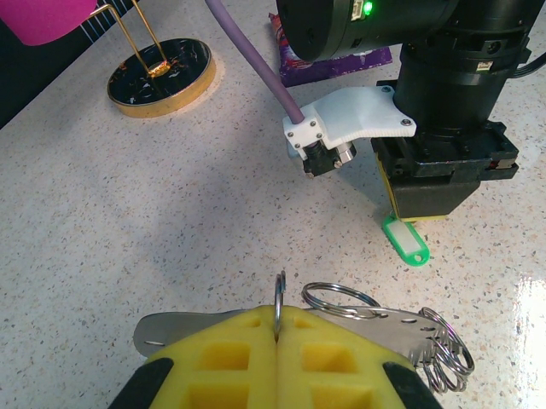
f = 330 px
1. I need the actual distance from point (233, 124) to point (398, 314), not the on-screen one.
33.3 centimetres
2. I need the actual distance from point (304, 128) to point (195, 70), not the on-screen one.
31.6 centimetres
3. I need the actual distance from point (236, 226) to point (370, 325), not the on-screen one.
22.2 centimetres
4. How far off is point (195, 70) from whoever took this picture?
44.4 centimetres
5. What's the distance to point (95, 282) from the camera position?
31.1 centimetres
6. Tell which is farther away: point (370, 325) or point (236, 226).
point (236, 226)
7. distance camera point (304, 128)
18.6 centimetres
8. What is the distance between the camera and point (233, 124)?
39.6 centimetres
